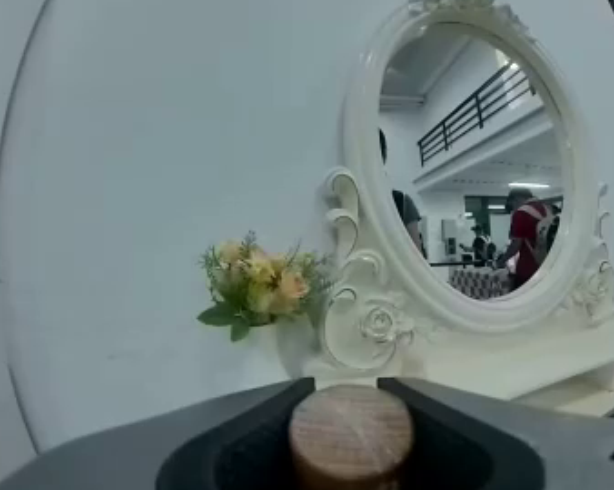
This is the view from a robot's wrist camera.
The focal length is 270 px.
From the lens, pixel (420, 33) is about 16.4 in away.
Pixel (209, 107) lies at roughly 17.6 in from the camera.
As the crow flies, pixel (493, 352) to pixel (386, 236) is 11.5 in.
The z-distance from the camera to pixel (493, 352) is 15.6 in.
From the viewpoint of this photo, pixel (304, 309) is 16.1 in away.
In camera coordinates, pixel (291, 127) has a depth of 17.4 in.
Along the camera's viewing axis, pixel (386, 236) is 15.3 in out.
